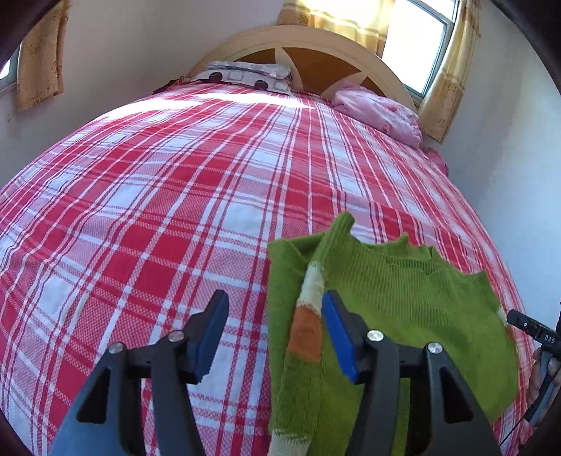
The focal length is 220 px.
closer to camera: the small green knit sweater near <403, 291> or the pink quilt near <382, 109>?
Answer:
The small green knit sweater.
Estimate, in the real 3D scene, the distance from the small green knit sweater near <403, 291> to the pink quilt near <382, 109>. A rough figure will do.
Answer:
119 centimetres.
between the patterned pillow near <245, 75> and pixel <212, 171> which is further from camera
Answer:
The patterned pillow near <245, 75>.
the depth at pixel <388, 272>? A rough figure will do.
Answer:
22 centimetres.
